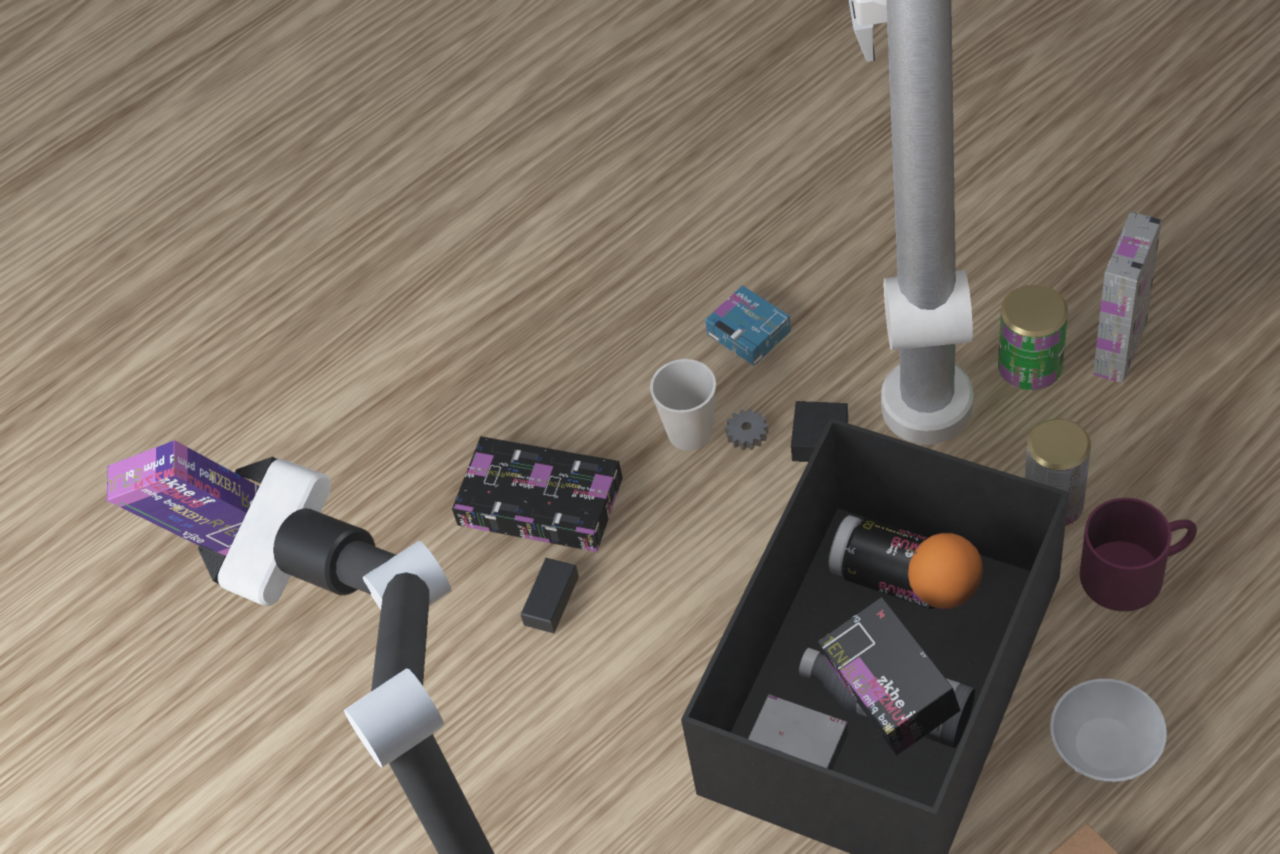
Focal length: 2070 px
The box near (1126, 296): less than 5 m from camera? Reply YES or NO. YES
Tell me the distance from the viewpoint to the gear near (744, 423). Reply in plain English. I'd estimate 2.37 m.
Say how far the block near (549, 595) is from point (1002, 319). Reply in plain English. roughly 0.59 m
